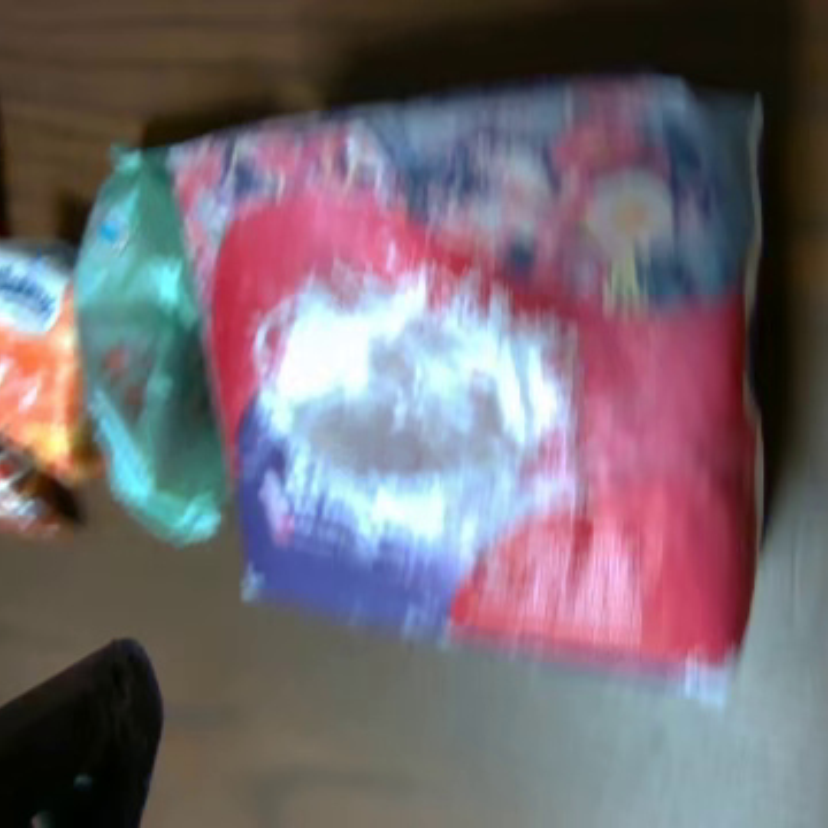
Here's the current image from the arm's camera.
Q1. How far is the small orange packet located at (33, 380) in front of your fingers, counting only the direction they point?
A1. 6.2in more.

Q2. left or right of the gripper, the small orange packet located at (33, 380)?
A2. Left, as far as I can tell.

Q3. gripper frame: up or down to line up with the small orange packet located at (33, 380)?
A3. Move down.

